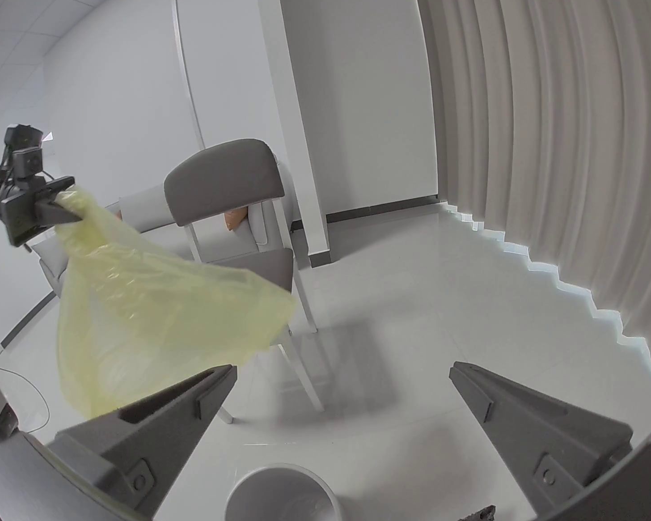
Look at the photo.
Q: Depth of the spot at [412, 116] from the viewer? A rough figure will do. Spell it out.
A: One hundred seventy-two centimetres
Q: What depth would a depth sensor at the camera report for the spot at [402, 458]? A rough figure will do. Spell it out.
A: Forty-nine centimetres
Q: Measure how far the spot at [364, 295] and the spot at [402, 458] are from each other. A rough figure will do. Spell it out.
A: Seventy-five centimetres
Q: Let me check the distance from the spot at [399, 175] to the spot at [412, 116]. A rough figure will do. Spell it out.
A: Fifty-four centimetres
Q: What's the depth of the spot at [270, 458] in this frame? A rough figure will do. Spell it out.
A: Fifty-six centimetres
